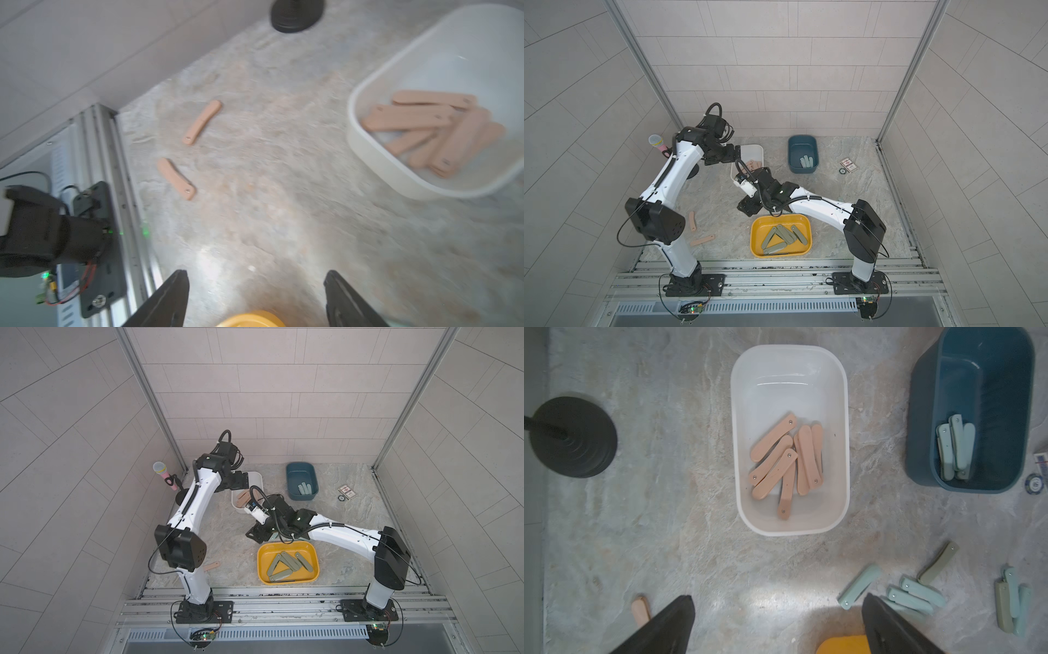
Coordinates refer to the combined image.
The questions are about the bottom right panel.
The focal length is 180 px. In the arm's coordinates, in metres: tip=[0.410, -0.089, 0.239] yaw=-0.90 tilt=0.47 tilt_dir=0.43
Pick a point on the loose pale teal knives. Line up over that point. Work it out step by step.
Loose pale teal knives: at (915, 592)
Spot straight below the gripper: (765, 535)
Error right in the image: about 0.281 m
Error up in the image: about -0.117 m
Image right, in the arm's axes = (cos(yaw), sin(yaw)) = (cos(-0.90), sin(-0.90)) = (0.622, -0.783)
Image up, in the arm's axes = (-sin(yaw), cos(yaw)) = (0.783, 0.622)
Move = error right * image right + error up * image up = 0.281 * (0.622, -0.783) + (-0.117) * (0.783, 0.622) = (0.083, -0.293) m
Goal = tip + move = (0.410, -0.089) + (0.083, -0.293) = (0.493, -0.382) m
Distance to move = sqrt(0.083^2 + (-0.293)^2) = 0.305 m
Lined up to begin with (within 0.02 m)? 0.305 >= 0.02, so no
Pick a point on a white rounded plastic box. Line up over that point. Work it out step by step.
White rounded plastic box: at (787, 391)
Spot straight below the gripper: (765, 535)
Error right in the image: about 0.040 m
Error up in the image: about 0.213 m
Image right, in the arm's axes = (cos(yaw), sin(yaw)) = (cos(-0.90), sin(-0.90)) = (0.622, -0.783)
Image up, in the arm's axes = (-sin(yaw), cos(yaw)) = (0.783, 0.622)
Move = error right * image right + error up * image up = 0.040 * (0.622, -0.783) + 0.213 * (0.783, 0.622) = (0.192, 0.101) m
Goal = tip + move = (0.410, -0.089) + (0.192, 0.101) = (0.602, 0.012) m
Distance to move = sqrt(0.192^2 + 0.101^2) = 0.217 m
Lined up to begin with (within 0.02 m)? 0.217 >= 0.02, so no
